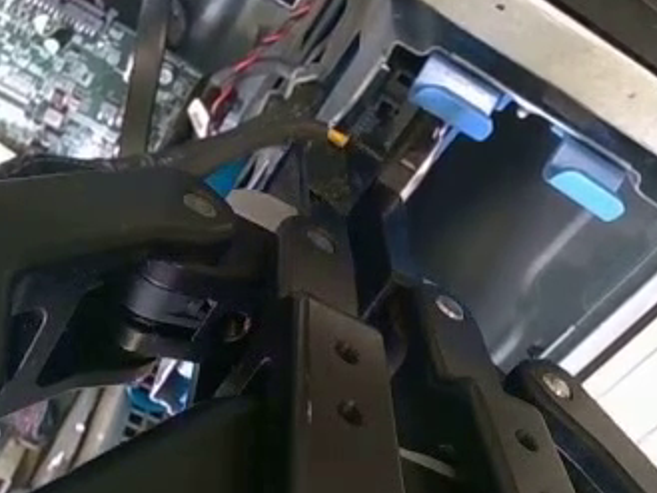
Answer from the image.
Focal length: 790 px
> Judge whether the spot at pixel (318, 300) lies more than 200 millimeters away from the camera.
No
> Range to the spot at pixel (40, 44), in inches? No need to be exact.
About 11 inches
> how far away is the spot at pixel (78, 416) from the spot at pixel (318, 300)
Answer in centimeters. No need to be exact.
About 24 centimeters
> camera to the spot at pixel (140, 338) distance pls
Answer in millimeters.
About 106 millimeters
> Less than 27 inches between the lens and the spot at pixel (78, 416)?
Yes
